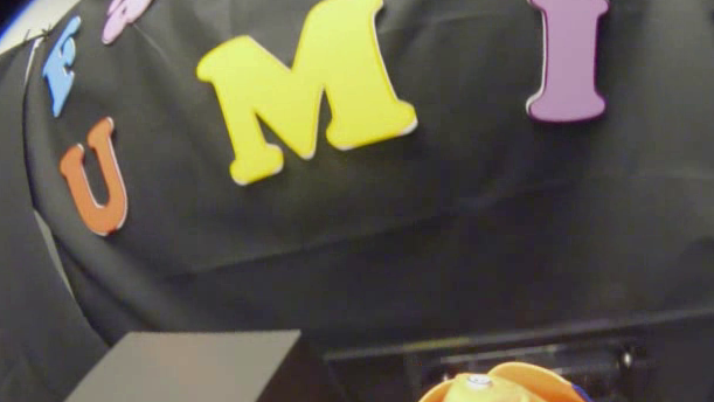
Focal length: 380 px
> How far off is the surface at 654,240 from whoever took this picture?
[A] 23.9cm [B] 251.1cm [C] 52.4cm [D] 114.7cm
[C]
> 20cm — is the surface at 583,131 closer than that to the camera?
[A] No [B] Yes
[A]
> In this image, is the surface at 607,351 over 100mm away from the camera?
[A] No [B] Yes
[B]
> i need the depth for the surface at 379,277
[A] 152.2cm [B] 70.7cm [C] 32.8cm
[B]
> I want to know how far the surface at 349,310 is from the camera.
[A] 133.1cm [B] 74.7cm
[B]
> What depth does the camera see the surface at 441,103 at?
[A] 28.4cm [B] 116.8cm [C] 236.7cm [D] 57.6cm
[D]
